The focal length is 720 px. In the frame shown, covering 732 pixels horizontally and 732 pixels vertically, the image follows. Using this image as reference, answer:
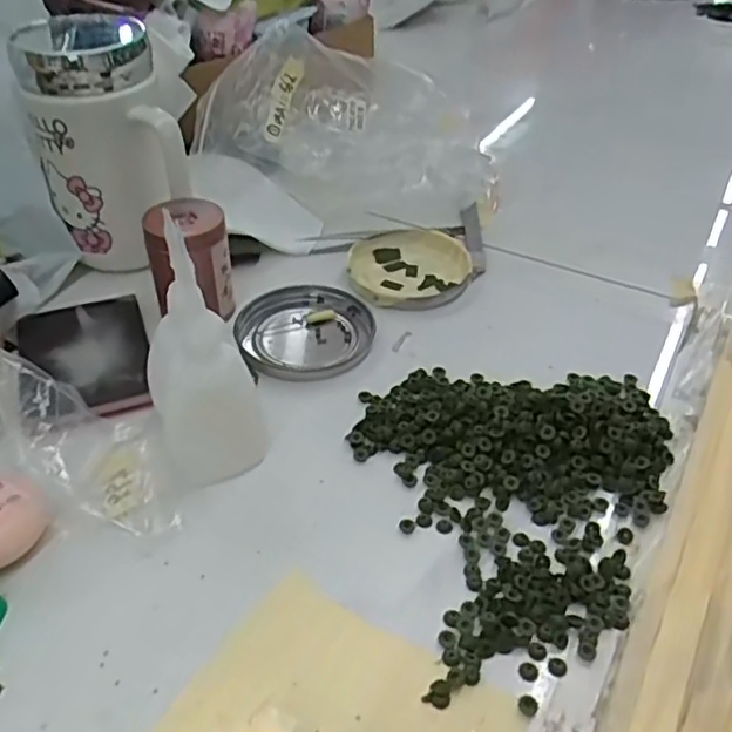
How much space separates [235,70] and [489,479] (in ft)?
1.11

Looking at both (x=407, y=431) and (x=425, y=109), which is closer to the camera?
(x=407, y=431)

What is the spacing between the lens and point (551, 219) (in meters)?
1.48

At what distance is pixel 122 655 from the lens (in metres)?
0.28

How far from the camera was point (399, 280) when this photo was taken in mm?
469

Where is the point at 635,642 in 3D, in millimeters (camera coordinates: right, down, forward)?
(104, 107, 279)

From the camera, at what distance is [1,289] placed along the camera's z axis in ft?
1.24

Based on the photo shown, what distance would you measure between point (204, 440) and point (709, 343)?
0.967ft

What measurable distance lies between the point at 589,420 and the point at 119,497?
0.22 meters

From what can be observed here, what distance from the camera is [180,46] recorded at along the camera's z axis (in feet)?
1.71

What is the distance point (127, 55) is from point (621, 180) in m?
1.09

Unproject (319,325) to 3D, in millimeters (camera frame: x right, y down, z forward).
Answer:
(-28, -24, 429)

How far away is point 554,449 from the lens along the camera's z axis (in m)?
0.34

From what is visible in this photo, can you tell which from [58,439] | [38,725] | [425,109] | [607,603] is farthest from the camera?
[425,109]

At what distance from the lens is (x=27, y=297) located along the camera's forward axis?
403mm

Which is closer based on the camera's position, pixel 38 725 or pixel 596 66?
pixel 38 725

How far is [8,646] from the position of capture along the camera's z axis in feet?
0.91

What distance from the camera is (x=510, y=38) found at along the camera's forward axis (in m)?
1.05

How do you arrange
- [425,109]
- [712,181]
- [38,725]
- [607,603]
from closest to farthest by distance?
1. [38,725]
2. [607,603]
3. [425,109]
4. [712,181]

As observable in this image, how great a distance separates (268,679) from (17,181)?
334mm

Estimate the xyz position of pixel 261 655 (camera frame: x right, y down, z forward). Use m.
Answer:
(-0.040, 0.110, 0.275)

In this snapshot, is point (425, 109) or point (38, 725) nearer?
point (38, 725)

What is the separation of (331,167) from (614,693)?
382mm
